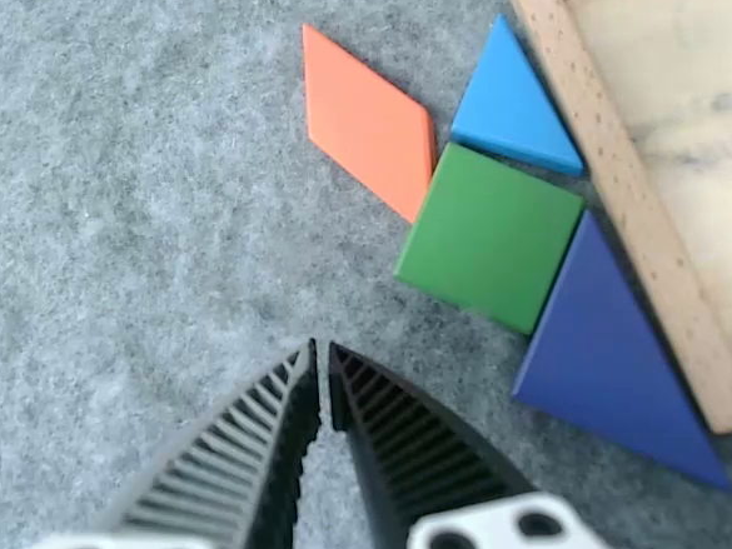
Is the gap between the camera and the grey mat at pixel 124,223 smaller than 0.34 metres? Yes.
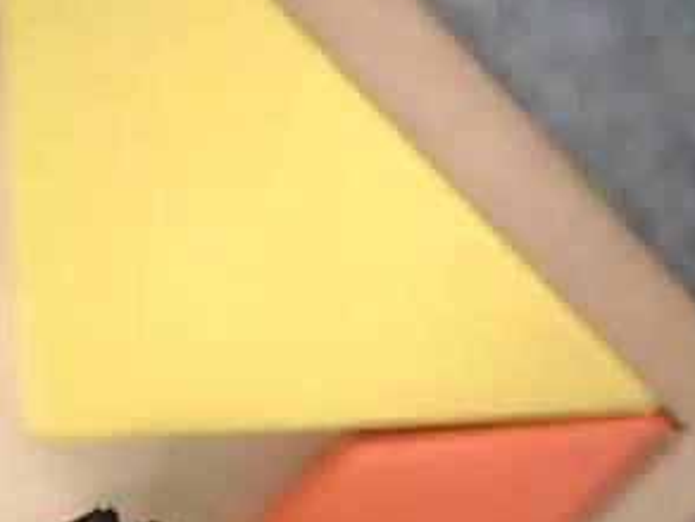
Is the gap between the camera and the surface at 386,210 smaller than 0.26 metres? Yes.
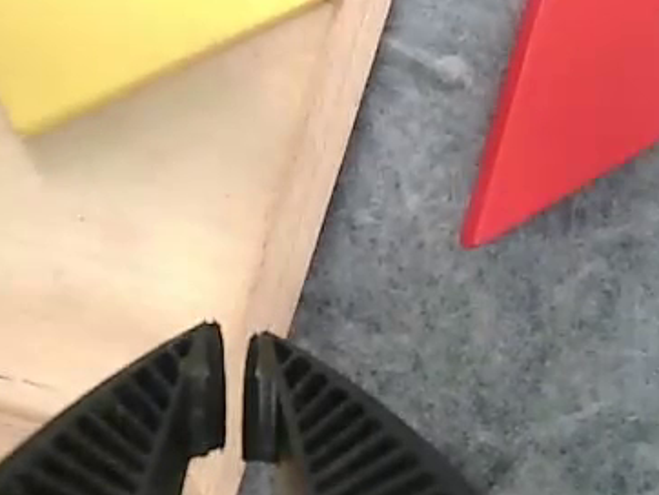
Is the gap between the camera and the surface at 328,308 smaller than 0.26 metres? Yes.
